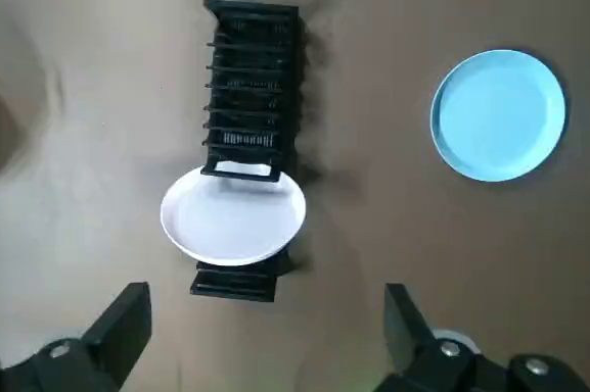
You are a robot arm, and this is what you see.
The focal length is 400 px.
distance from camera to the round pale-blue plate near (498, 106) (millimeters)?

Depth: 564 mm.

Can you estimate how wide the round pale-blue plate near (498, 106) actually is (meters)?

Looks like 0.183 m.

